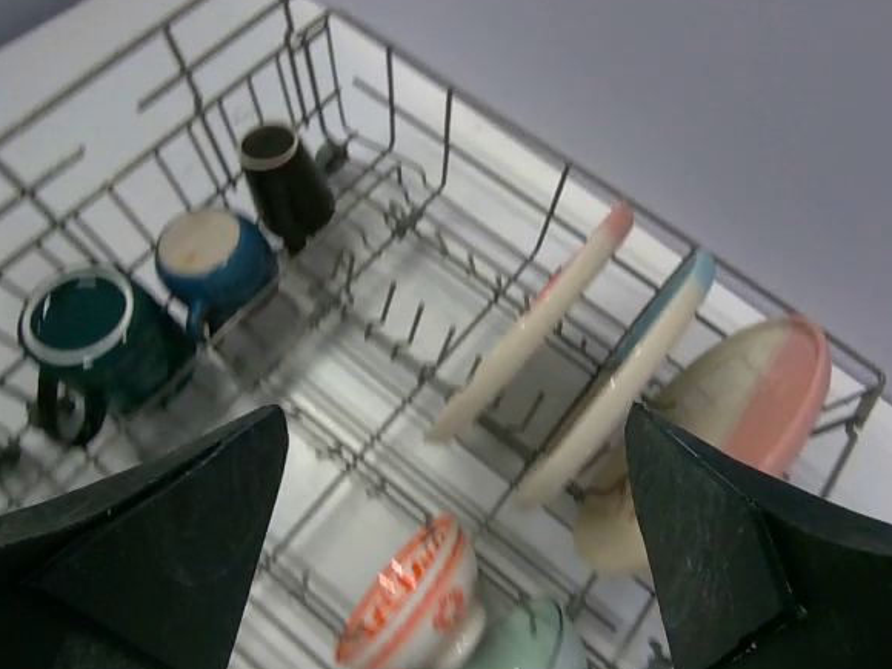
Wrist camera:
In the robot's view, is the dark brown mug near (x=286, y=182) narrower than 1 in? Nope.
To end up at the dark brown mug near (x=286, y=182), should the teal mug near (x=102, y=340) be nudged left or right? Right.
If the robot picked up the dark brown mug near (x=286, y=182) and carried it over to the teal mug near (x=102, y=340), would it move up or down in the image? Down.
